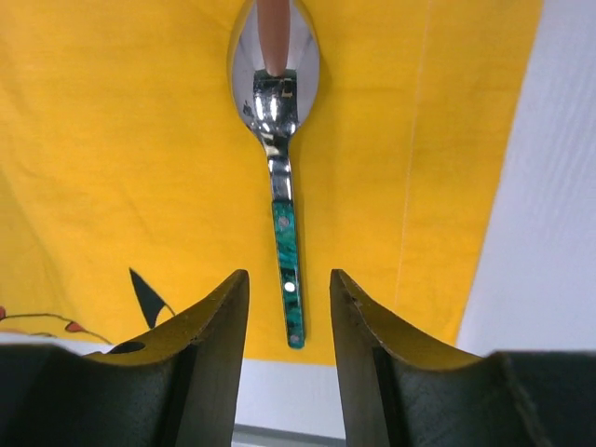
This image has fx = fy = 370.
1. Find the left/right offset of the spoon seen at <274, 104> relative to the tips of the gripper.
0.7 cm left
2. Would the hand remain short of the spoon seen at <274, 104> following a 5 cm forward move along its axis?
yes
